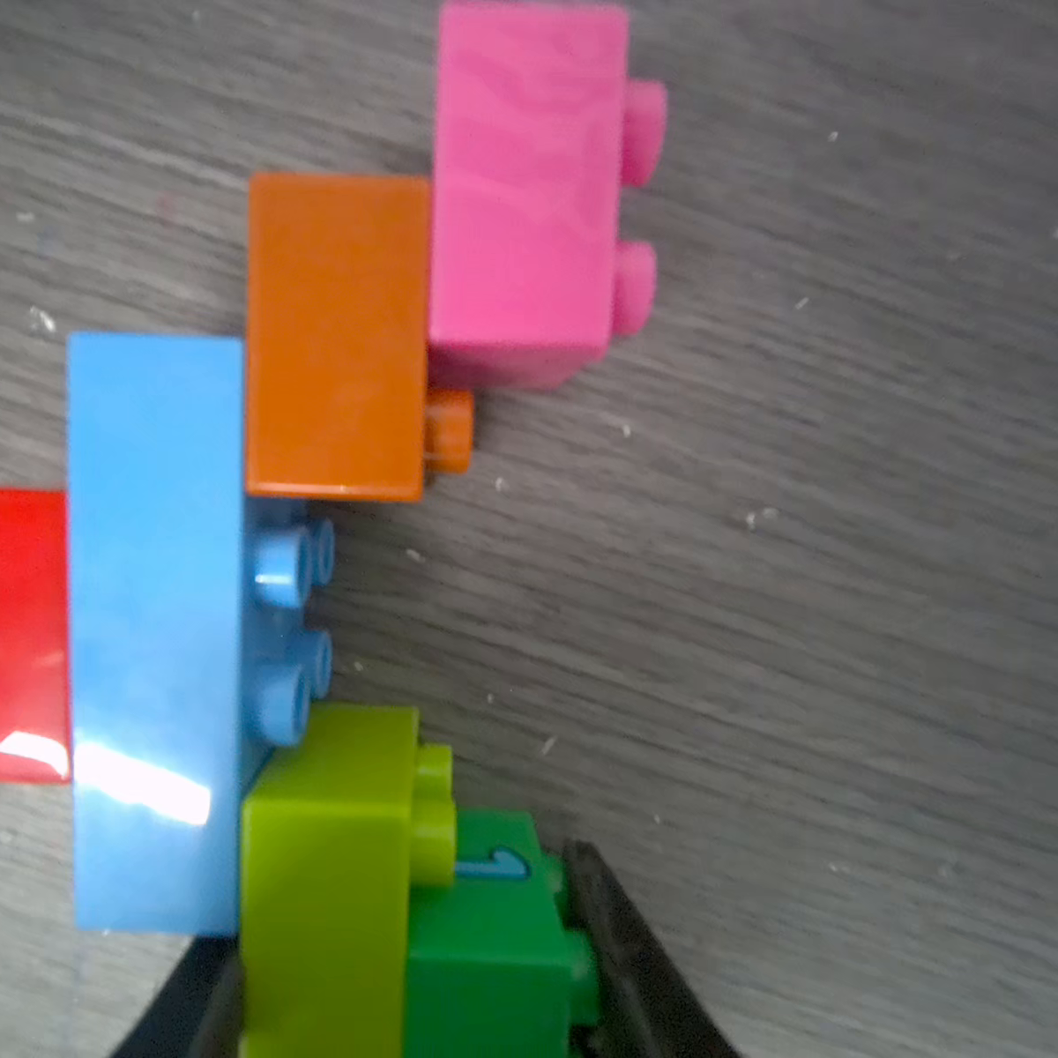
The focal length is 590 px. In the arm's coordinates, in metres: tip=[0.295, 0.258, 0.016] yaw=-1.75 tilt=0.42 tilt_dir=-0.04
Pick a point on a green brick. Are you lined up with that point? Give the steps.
Green brick: pixel (499, 967)
Going straight down, the gripper lands at: (447, 871)
Error right in the image ≈ 0.007 m
Error up in the image ≈ 0.009 m, after correcting for the viewing angle (in raw pixels, the point is below the landing spot)
Image right, in the arm's axes = (cos(yaw), sin(yaw)) = (cos(-1.75), sin(-1.75)) = (-0.178, -0.984)
Image up, in the arm's axes = (-sin(yaw), cos(yaw)) = (0.984, -0.178)
Move = error right * image right + error up * image up = 0.007 * (-0.178, -0.984) + 0.009 * (0.984, -0.178) = (0.008, -0.008) m
New position = tip + move = (0.295, 0.258) + (0.008, -0.008) = (0.303, 0.250) m
Distance to move = sqrt(0.008^2 + (-0.008)^2) = 0.011 m
Lined up (within 0.02 m)? 0.011 < 0.02, so yes
